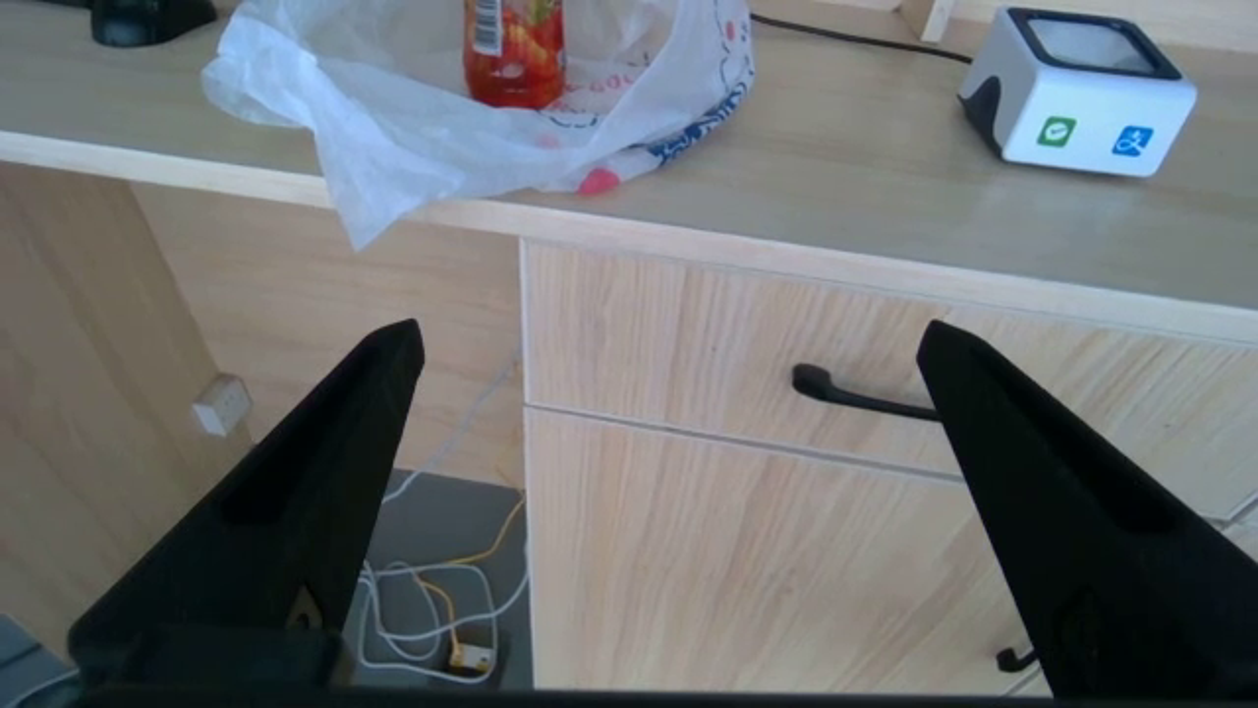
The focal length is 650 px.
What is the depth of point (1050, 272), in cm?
33.2
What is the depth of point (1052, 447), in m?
0.099
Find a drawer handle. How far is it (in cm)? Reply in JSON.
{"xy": [810, 376], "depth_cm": 37.8}
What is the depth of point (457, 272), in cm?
98.7
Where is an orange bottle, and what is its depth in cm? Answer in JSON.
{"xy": [514, 42], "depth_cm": 39.3}
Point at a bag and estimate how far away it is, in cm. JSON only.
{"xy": [339, 67], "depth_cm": 28.7}
